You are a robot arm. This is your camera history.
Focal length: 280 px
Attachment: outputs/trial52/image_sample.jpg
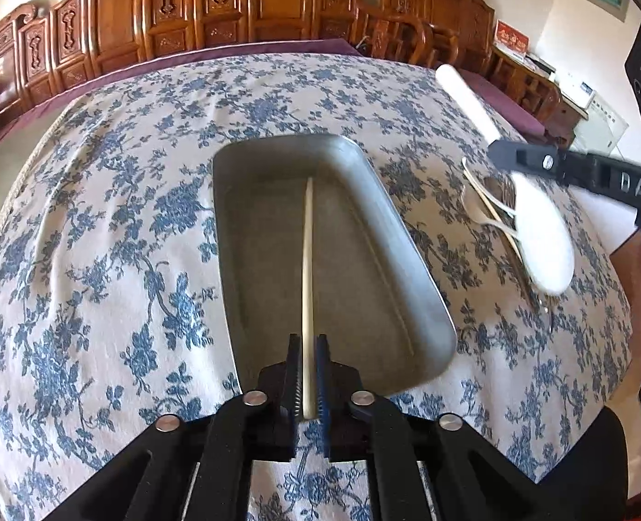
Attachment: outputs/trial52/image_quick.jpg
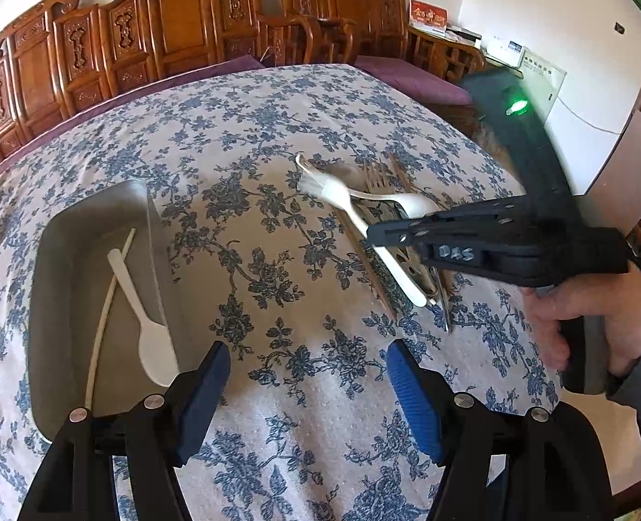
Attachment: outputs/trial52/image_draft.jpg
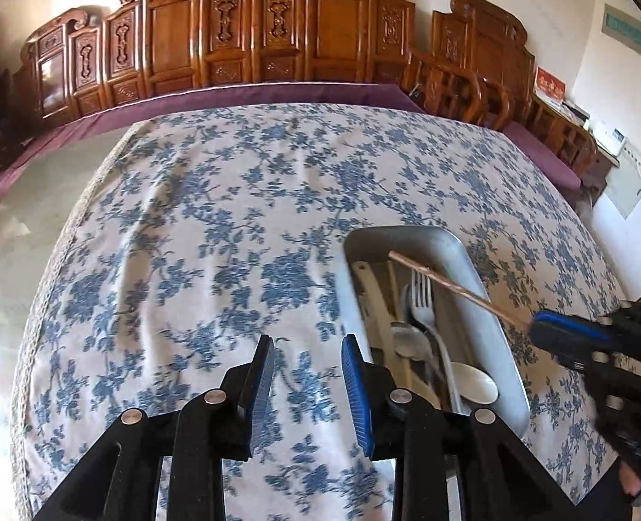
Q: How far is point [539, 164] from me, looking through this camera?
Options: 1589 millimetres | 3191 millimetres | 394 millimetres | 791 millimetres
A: 791 millimetres
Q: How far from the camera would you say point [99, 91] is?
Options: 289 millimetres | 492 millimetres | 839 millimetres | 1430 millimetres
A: 839 millimetres
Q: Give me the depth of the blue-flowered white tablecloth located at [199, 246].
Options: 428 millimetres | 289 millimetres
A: 289 millimetres
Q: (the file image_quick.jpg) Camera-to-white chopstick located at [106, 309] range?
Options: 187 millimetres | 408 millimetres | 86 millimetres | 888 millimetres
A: 187 millimetres
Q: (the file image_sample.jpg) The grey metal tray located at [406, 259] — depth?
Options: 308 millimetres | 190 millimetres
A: 190 millimetres
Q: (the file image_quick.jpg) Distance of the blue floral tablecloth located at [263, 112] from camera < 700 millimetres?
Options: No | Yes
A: Yes
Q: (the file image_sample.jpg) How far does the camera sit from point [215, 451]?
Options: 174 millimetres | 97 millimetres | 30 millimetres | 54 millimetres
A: 54 millimetres
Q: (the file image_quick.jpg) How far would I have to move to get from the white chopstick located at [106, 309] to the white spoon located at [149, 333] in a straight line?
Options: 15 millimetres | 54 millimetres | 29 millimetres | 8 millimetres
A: 54 millimetres
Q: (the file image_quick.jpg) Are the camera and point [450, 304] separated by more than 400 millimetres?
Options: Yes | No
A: No
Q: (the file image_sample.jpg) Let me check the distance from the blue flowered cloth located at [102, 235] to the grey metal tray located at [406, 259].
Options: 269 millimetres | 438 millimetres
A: 269 millimetres
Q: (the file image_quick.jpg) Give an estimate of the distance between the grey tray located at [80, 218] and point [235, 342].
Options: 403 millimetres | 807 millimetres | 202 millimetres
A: 202 millimetres
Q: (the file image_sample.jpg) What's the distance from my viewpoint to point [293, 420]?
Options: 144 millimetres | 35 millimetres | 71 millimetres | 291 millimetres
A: 71 millimetres
